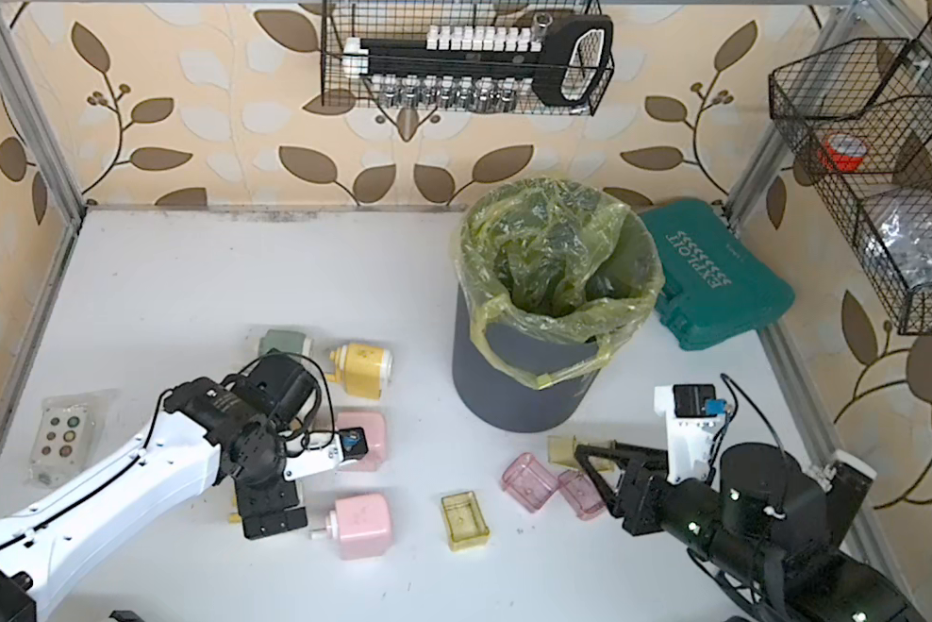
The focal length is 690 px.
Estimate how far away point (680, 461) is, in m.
0.639
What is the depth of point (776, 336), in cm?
111.3
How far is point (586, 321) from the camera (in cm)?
72.9
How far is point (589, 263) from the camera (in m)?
0.831
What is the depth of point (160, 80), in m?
1.063
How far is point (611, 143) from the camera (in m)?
1.152
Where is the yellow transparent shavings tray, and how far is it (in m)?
(468, 529), 0.875 m
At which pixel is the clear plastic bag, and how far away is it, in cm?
(912, 233), 73.7 cm
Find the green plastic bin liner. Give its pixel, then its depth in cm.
(553, 273), 90.5 cm
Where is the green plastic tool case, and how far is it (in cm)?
(719, 286), 105.6 cm
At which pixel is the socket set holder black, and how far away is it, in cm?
(559, 61), 84.8 cm
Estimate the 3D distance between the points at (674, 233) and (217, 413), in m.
0.845
